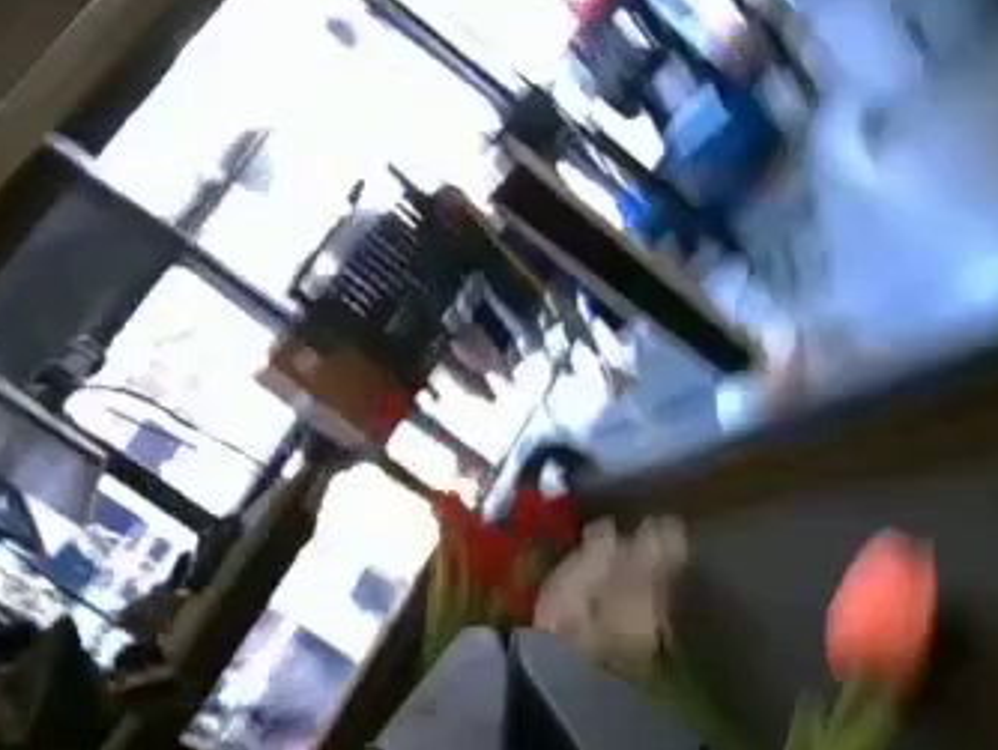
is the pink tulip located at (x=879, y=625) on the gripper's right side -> yes
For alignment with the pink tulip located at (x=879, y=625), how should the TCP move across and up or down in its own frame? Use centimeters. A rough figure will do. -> right 14 centimeters / down 9 centimeters
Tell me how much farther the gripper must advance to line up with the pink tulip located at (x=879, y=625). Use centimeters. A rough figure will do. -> ~19 centimeters
